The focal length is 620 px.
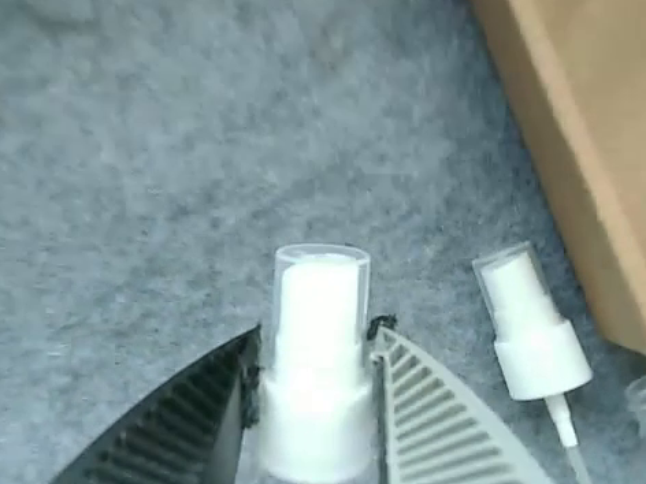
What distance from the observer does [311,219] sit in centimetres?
19.7

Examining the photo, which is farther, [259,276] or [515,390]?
[259,276]

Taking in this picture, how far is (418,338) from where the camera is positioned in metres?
0.194

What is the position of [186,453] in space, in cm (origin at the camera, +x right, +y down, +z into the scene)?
(-2.1, 3.3, 9.5)

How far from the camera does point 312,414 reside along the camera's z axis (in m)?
0.121

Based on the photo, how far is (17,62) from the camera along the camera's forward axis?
0.676ft

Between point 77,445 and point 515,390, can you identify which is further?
point 77,445

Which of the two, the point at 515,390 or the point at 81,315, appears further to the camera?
the point at 81,315

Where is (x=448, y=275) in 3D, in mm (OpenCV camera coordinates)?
(38, 10, 192)

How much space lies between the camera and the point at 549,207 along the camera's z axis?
18.8cm

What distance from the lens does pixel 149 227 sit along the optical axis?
0.203m

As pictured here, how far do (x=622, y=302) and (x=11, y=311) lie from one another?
0.189 metres

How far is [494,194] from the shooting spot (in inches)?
7.48

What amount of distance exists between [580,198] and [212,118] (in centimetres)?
11.2

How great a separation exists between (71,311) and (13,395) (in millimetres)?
38

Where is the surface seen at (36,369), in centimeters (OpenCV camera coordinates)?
(-10.0, 4.4, 20.9)

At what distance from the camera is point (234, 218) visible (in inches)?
7.85

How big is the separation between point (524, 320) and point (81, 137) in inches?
5.95

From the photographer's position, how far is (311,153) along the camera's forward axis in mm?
196

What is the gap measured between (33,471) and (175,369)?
6.5 cm
